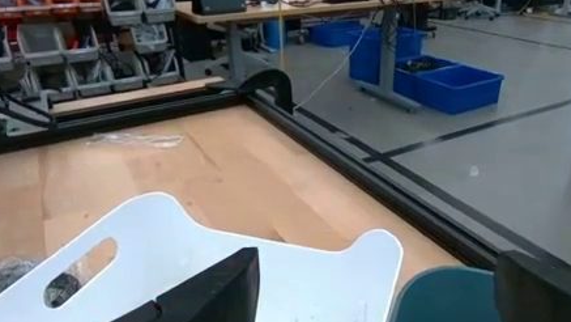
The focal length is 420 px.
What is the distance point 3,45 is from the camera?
2.06 m

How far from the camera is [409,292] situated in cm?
21.2

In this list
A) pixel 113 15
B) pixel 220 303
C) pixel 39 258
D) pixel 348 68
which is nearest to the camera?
pixel 220 303

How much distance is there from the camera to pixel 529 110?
9.595 ft

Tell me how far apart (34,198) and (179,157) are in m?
0.16

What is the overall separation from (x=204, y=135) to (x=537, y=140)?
99.27 inches

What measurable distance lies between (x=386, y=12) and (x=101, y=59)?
1787 millimetres

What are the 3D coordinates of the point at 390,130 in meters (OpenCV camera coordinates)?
(0.688, -0.201, 2.741)

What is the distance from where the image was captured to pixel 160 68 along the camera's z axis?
7.451 feet

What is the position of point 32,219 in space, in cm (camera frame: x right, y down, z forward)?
(-25.2, 5.9, 44.9)

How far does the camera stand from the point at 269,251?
297 mm

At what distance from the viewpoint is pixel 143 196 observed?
31.6cm

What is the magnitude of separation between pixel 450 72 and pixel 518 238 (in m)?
1.79

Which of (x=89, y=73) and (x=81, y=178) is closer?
(x=81, y=178)

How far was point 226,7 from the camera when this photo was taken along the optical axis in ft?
7.06

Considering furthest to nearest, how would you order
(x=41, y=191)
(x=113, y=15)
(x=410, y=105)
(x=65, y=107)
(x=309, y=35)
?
(x=309, y=35) → (x=410, y=105) → (x=113, y=15) → (x=65, y=107) → (x=41, y=191)

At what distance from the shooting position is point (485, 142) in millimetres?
2516

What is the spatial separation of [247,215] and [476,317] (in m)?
0.26

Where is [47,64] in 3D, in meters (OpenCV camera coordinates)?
(-1.091, -0.439, 2.117)

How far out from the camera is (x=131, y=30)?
2161 millimetres

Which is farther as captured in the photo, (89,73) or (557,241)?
(89,73)

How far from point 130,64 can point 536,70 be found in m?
3.33

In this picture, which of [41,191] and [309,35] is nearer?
[41,191]
